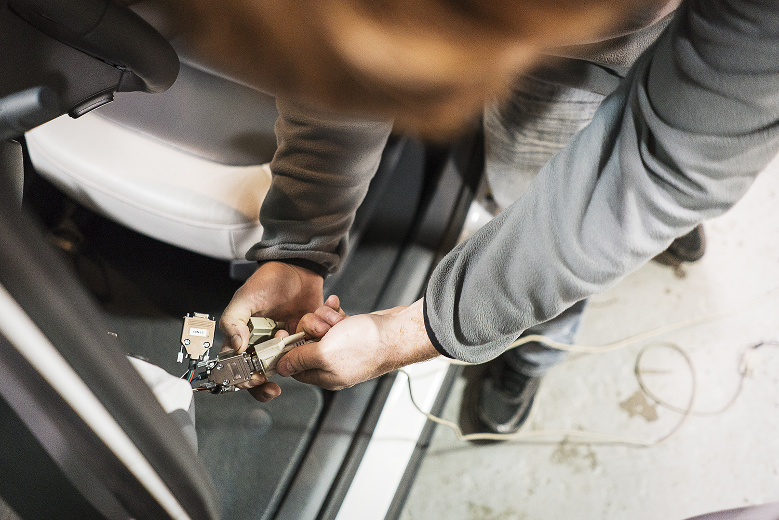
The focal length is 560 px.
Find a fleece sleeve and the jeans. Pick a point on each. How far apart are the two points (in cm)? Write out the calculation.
Fleece sleeve: at (316, 185), depth ≈ 66.7 cm
Jeans: at (519, 167), depth ≈ 107.6 cm
Gap across the image ≈ 34.8 cm
Depth gap = 107.6 − 66.7 = 40.9 cm
Straight-line distance = √(gap across the image² + depth gap²) = √(34.8² + 40.9²) = 53.7 cm
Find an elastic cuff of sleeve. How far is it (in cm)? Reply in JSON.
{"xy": [301, 264], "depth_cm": 71.1}
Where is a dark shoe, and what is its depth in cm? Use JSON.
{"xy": [505, 398], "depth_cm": 137.4}
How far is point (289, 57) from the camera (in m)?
0.338
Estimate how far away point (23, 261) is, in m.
0.372
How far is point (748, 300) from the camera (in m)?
1.644
